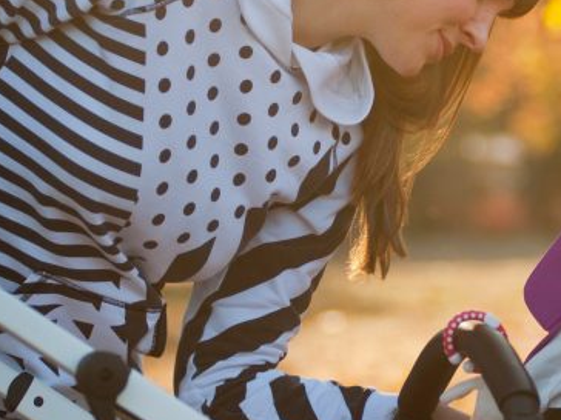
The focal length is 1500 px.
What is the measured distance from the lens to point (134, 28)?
210cm

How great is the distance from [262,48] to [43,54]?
311 millimetres

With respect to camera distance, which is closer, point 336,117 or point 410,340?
point 336,117

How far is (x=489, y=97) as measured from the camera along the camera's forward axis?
69.5 feet

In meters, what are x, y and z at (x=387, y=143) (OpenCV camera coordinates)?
(0.17, -0.11, 2.40)

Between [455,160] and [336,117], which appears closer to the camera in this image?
[336,117]

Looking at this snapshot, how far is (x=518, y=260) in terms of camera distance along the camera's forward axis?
1965cm

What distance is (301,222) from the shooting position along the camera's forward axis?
234 centimetres

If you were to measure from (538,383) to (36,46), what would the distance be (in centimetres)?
82

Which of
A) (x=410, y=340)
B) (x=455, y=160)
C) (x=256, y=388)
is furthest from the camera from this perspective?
(x=455, y=160)

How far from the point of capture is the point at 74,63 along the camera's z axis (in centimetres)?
208

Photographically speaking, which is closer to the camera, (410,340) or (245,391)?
(245,391)

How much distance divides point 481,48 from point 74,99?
0.63 metres

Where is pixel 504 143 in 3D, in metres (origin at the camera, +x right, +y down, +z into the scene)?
(4.47, -1.33, 29.67)

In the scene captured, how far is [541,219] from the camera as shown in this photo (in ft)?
93.3

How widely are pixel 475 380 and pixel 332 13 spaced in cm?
58

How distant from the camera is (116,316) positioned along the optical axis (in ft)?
7.11

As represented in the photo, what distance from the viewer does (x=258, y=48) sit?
7.15ft

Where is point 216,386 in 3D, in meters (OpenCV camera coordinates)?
(-0.09, 0.26, 2.26)

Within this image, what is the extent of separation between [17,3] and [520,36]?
1653 centimetres

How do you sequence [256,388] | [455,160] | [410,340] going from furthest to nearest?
[455,160] > [410,340] > [256,388]

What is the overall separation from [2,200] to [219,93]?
34 centimetres

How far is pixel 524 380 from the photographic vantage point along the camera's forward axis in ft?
5.71
